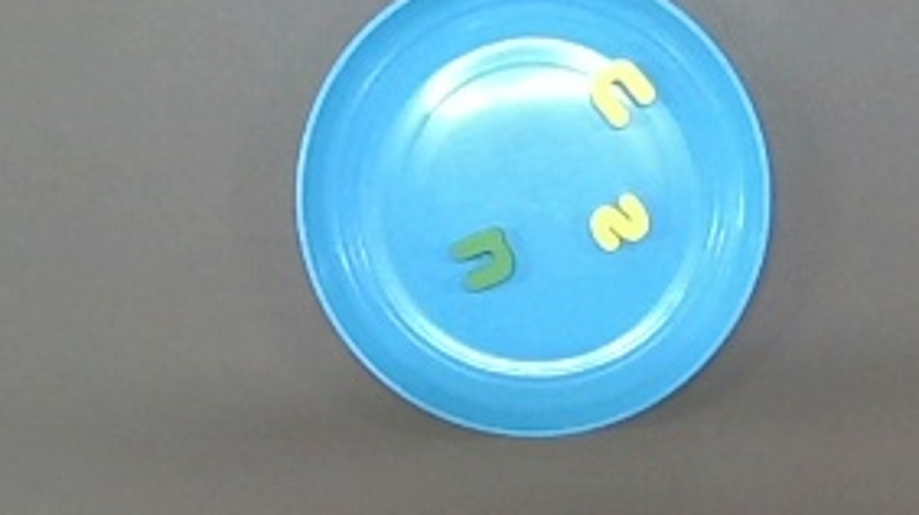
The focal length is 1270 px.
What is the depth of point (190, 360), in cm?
56.4
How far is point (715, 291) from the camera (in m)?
0.538
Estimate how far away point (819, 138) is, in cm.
54.0
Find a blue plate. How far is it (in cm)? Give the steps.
Position in the image: (536, 167)
Edges: (298, 197), (767, 197)
Apparent size = 767 − 298 = 469 px
Actual size ≈ 19.6 cm
Depth = focal length × actual size ÷ apparent size = 1270 × 19.6 ÷ 469 = 53.1 cm
